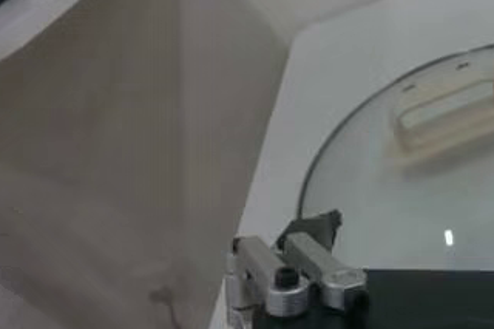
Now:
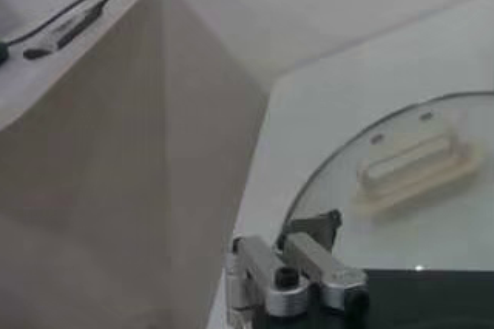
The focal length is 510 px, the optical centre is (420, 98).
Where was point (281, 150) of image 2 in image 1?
[303, 102]
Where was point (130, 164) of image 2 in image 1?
[145, 118]
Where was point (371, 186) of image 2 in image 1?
[405, 135]
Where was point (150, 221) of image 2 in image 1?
[165, 178]
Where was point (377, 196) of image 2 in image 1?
[411, 147]
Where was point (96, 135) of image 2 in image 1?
[110, 85]
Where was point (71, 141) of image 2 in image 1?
[85, 91]
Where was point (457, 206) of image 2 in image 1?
out of view
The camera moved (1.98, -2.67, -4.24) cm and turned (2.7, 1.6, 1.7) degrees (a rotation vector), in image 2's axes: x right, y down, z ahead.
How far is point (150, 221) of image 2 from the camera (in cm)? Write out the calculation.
Match in image 1: (165, 178)
Lens distortion: small
With the camera's turn undone = (165, 178) rotated by (-2.7, -1.6, -1.7) degrees = (147, 212)
Shift in y = 212 - 221 = -9 px, too small to triangulate
Depth ≈ 87.7 cm
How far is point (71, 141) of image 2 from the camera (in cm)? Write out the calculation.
Match in image 1: (85, 91)
Lens distortion: small
With the camera's turn undone = (85, 91) rotated by (-2.7, -1.6, -1.7) degrees = (64, 125)
Shift in y = 125 - 141 = -16 px
Pixels from centre = 125 - 98 = 27 px
Depth = (focal length · move down - pixels from centre · move ahead) / shift = (510 · (-2.67) - 27 · (-4.24)) / (-16) = (-1361.7 - (-114.48)) / (-16) = -1247.22 / (-16) = 78.0 cm
